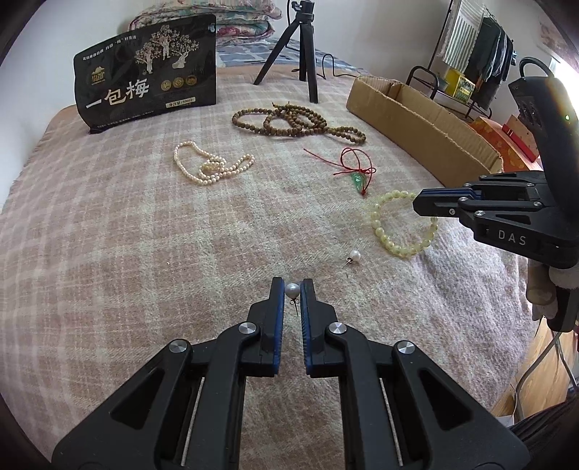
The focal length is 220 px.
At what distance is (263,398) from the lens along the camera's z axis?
101mm

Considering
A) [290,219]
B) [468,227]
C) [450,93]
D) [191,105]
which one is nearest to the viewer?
[468,227]

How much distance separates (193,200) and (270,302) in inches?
4.85

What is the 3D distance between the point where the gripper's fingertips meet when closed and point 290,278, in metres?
0.02

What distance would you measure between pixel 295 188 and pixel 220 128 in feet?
0.45

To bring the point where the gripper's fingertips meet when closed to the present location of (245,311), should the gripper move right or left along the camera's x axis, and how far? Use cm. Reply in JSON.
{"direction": "left", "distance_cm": 2.8}

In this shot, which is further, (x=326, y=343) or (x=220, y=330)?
(x=220, y=330)

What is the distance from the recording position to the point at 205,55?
0.751 feet

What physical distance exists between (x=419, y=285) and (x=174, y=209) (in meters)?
0.21

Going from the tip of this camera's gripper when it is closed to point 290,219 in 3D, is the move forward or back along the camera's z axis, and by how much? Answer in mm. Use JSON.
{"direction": "forward", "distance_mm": 47}

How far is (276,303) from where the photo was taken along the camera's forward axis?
95 mm

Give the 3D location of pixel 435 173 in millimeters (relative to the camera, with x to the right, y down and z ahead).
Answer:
(199, -75, 252)

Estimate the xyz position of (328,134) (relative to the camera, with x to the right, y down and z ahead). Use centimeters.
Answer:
(5.0, -12.1, 26.8)

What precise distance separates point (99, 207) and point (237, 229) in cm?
14.5

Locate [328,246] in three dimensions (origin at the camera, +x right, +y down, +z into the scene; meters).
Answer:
(0.030, 0.014, 0.168)

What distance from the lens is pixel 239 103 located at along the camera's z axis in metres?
0.30

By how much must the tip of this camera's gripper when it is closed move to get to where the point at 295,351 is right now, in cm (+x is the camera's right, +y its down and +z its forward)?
(0.4, 4.0, -0.9)

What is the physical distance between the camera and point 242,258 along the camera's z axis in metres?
0.15

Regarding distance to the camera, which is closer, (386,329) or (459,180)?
(386,329)

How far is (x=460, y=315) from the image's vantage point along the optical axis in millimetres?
144

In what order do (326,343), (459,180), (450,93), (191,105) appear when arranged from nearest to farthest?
(326,343) → (459,180) → (191,105) → (450,93)

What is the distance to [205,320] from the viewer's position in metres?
0.12

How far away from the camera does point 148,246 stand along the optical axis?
0.475 feet

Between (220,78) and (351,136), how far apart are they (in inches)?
12.54

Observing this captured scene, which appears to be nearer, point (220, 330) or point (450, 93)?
point (220, 330)

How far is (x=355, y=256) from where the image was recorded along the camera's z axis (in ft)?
0.53

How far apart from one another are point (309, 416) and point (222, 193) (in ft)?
0.59
